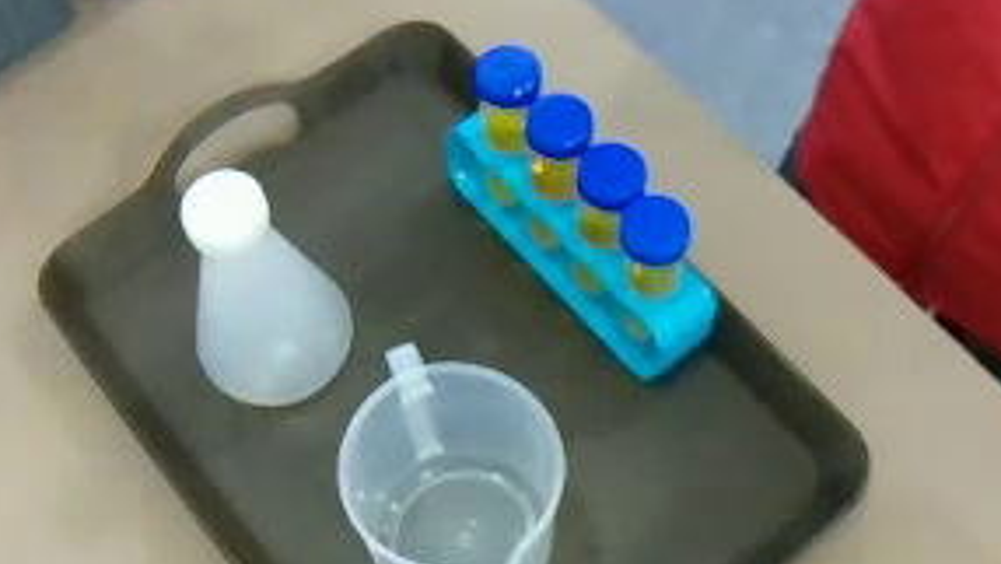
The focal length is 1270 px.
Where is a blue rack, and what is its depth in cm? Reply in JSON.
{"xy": [645, 334], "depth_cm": 63.7}
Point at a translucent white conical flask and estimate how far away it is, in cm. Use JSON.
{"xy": [274, 310], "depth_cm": 60.0}
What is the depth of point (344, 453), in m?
0.53
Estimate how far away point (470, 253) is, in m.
0.71
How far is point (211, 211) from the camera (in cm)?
54.9
